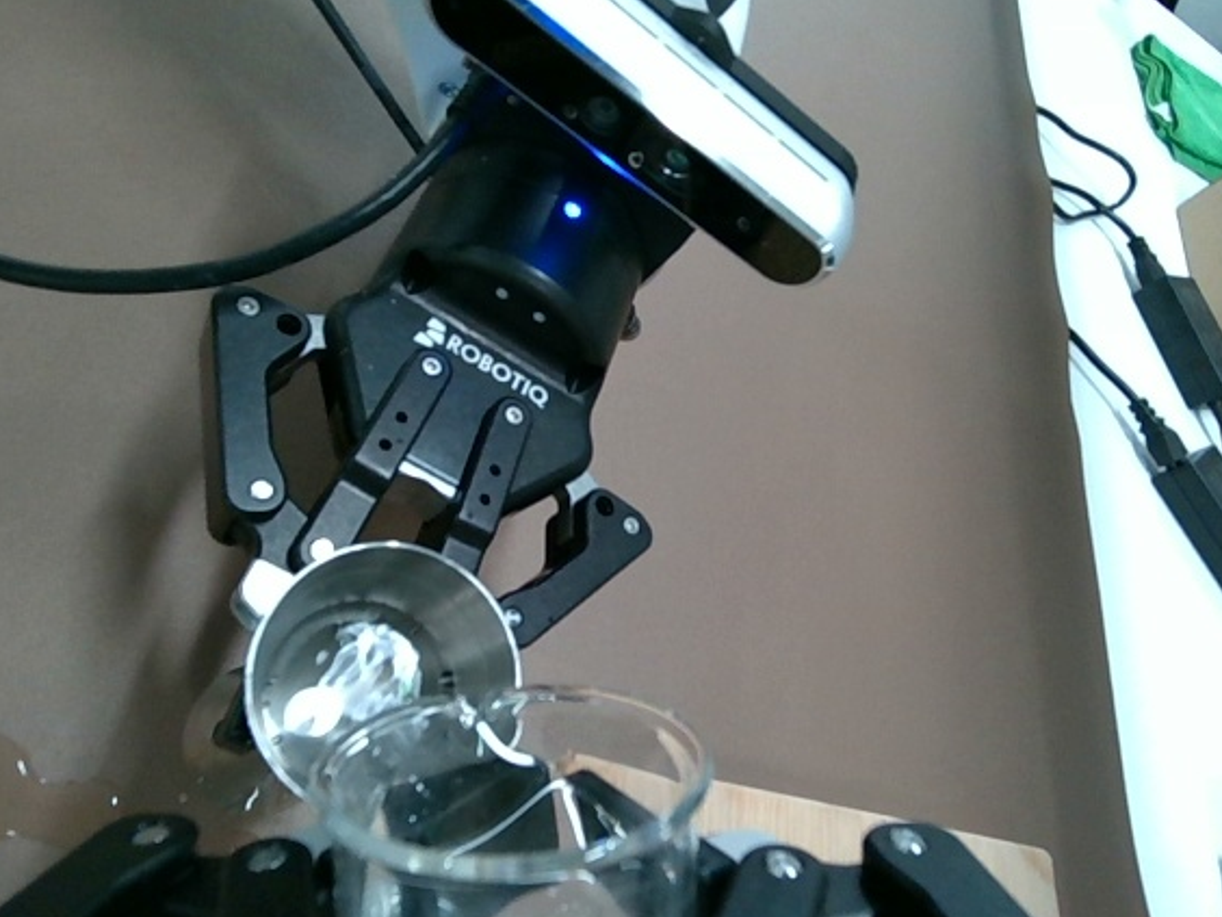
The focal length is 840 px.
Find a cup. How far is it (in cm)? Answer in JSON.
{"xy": [512, 829], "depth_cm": 12.6}
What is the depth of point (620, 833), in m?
0.122
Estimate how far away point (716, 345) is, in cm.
41.8
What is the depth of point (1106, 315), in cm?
63.3
